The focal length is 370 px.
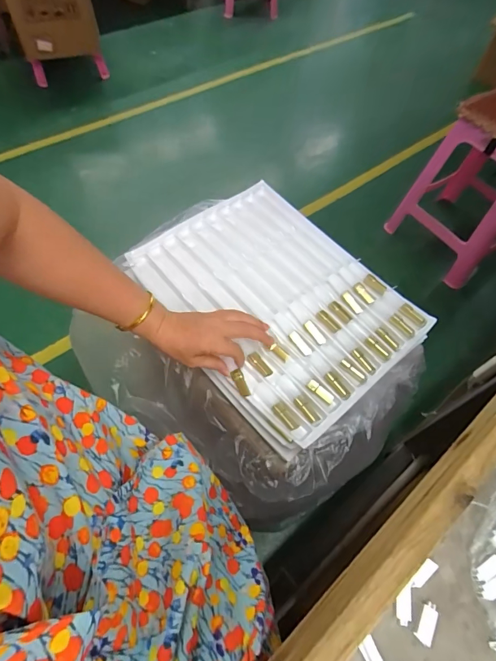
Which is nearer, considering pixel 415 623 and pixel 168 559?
pixel 415 623

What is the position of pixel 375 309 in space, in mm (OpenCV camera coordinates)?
(199, -32, 582)

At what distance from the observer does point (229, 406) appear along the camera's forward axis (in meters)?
0.538

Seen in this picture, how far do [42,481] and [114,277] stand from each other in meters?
0.213

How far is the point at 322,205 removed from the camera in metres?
1.486

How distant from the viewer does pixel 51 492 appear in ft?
0.791

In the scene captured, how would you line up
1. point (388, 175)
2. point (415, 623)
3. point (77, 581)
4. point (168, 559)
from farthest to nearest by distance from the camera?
point (388, 175), point (168, 559), point (415, 623), point (77, 581)

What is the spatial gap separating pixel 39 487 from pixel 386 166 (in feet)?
5.624

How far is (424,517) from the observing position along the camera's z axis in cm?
27.7

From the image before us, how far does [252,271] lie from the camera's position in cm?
59.5

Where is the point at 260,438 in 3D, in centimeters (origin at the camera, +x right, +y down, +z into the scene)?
(1.8, 15.2, 52.4)

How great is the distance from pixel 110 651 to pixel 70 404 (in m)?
0.178

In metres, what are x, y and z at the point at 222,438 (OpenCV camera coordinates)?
(-0.037, 0.160, 0.550)

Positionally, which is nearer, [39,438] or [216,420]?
[39,438]

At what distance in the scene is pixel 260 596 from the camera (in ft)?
1.137

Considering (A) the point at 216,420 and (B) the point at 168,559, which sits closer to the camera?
(B) the point at 168,559

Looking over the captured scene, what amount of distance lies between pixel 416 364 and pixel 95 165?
5.225ft

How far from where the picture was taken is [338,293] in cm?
59.3

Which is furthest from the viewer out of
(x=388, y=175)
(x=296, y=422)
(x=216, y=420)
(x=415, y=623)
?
(x=388, y=175)

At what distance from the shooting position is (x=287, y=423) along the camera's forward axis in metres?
0.480

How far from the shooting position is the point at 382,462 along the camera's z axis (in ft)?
2.811

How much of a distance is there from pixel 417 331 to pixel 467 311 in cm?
79.9

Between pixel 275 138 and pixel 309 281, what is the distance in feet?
5.000
